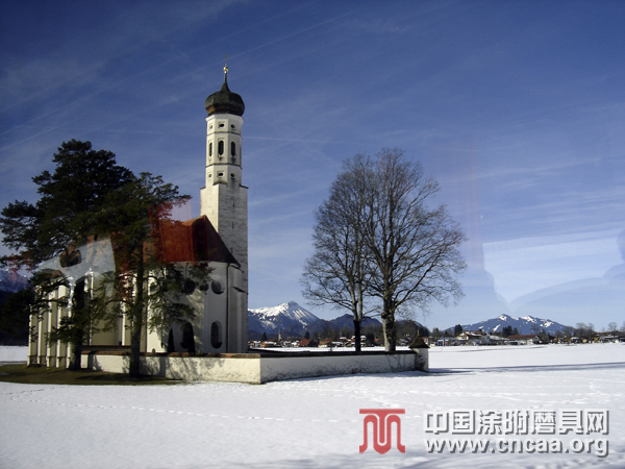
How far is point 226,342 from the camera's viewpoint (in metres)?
35.0

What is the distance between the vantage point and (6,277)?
3525 cm

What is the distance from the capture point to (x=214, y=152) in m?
44.4

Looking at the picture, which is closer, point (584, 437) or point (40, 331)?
point (584, 437)

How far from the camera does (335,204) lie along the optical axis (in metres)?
31.5

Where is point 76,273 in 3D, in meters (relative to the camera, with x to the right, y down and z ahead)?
(-14.87, 2.46, 32.56)

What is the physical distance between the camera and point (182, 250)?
3241 centimetres

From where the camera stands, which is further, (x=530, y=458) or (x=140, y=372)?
(x=140, y=372)

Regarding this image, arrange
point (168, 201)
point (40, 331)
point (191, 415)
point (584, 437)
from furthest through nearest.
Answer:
point (40, 331)
point (168, 201)
point (191, 415)
point (584, 437)

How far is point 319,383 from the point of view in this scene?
2298 cm

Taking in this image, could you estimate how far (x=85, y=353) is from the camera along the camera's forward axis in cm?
3219

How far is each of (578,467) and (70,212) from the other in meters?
31.8

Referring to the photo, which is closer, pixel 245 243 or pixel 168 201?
pixel 168 201

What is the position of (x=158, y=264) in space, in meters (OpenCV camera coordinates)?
(-7.80, 1.51, 26.23)

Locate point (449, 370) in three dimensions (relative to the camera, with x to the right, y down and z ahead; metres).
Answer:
(8.76, 8.69, 33.03)

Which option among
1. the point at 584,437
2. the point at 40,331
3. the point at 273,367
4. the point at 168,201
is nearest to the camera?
the point at 584,437

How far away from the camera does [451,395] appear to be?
58.5 ft

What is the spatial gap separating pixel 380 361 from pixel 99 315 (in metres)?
15.0

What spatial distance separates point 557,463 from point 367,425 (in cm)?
456

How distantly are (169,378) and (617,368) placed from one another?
26.9m

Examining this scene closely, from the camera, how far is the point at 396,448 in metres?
9.72

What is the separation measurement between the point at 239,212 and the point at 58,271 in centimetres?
1583

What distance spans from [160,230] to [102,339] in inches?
596
